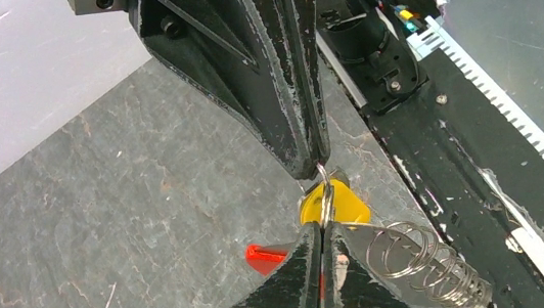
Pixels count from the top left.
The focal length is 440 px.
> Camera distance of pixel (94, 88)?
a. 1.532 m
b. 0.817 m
b. 0.817 m
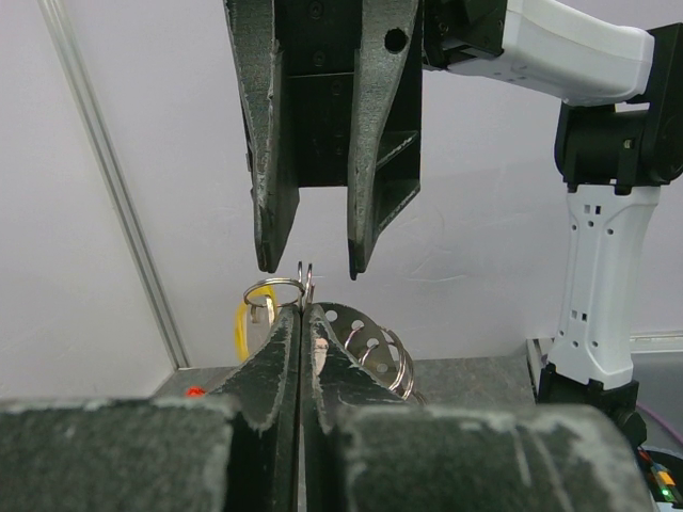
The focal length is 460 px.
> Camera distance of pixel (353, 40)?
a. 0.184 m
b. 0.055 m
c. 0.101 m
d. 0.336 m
a. 0.184 m
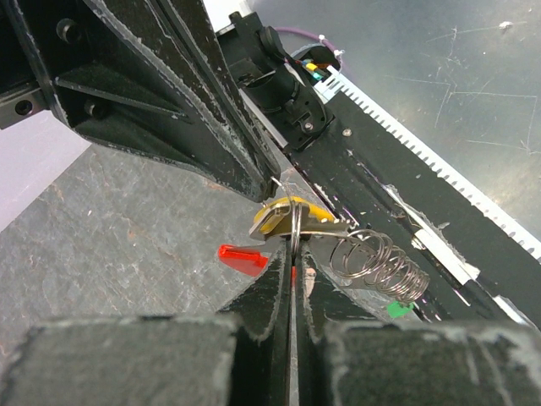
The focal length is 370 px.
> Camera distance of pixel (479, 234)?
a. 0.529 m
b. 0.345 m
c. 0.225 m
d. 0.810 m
b. 0.345 m
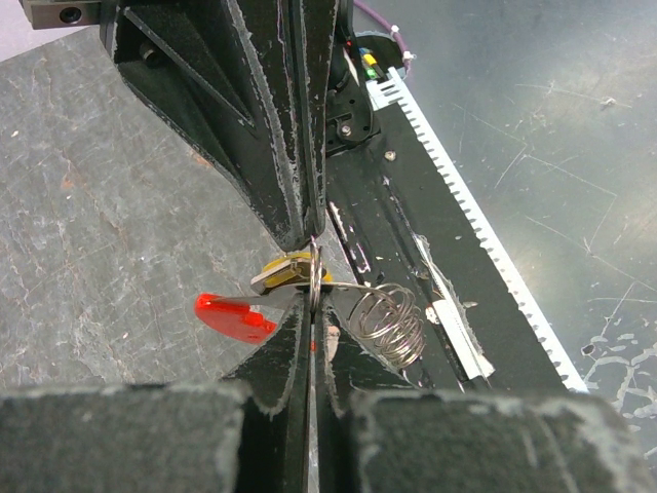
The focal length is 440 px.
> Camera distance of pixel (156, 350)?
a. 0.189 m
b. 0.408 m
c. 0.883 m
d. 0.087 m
b. 0.408 m
